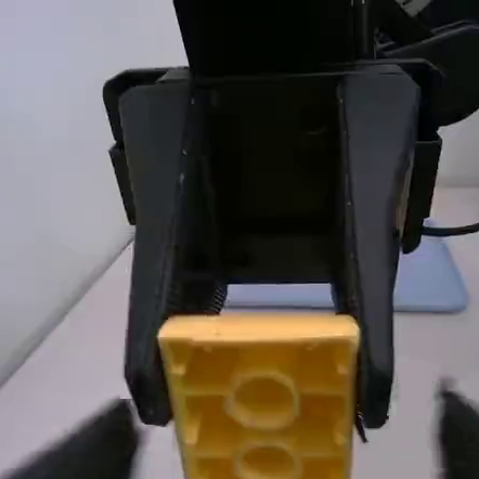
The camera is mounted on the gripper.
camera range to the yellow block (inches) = 3
